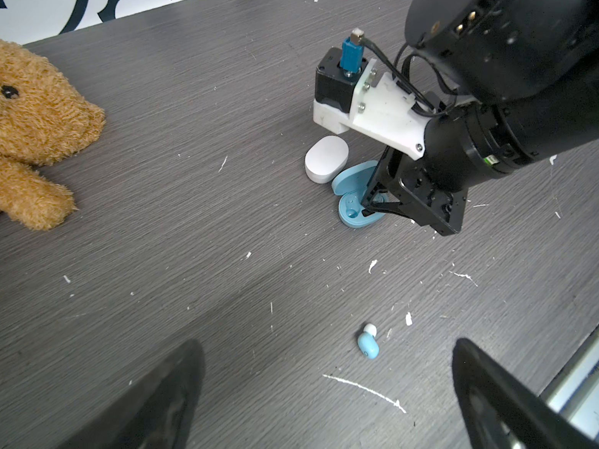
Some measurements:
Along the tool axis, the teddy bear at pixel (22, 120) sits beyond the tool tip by 20.7 cm.
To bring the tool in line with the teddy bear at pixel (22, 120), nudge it left.
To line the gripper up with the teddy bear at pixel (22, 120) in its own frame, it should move 29.7 cm to the left and 4.5 cm up.
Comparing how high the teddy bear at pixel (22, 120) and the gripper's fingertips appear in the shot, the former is higher.
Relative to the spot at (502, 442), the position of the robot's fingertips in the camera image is higher.
